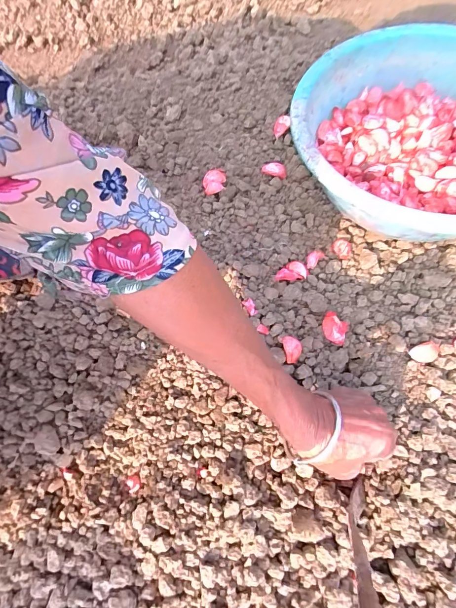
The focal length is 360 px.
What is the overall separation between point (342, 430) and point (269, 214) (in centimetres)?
30.5

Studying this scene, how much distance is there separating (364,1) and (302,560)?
3.184 feet

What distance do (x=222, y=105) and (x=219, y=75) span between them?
0.072 m

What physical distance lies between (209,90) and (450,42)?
0.344 meters

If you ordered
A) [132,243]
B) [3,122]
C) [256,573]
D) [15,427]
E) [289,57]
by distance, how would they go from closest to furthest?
[3,122] < [132,243] < [256,573] < [15,427] < [289,57]

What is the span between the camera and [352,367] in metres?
0.414

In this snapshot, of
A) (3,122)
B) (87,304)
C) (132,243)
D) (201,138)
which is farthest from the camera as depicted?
(201,138)

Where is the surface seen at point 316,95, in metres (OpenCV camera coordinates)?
(0.112, -0.263, 0.453)

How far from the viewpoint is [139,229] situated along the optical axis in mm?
211

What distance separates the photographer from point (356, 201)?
1.252ft

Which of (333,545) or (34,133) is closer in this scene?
(34,133)

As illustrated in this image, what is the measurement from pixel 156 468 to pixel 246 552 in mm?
119

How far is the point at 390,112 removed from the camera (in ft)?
1.641

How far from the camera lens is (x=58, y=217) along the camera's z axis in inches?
7.11

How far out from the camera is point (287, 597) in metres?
0.342

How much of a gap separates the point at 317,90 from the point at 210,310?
36.0cm

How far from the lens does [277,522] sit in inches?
14.23

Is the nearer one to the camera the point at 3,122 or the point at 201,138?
the point at 3,122

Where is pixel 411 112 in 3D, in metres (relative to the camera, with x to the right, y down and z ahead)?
(0.253, -0.263, 0.495)

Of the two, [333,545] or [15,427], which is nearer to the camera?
[333,545]

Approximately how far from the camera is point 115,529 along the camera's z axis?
1.168 feet

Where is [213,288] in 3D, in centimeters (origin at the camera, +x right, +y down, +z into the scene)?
(-1.0, -1.1, 25.8)

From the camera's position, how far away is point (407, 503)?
0.352m
